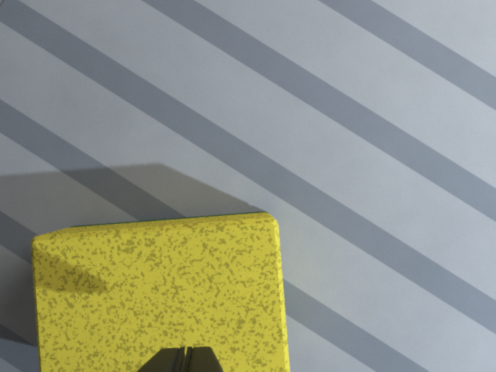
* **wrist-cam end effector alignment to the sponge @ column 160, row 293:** Left by 1.4 centimetres; up by 1.3 centimetres
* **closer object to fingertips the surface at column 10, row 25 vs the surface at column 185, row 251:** The surface at column 185, row 251
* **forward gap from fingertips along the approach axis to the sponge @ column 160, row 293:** 2.7 centimetres
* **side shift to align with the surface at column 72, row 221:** Left by 6.8 centimetres
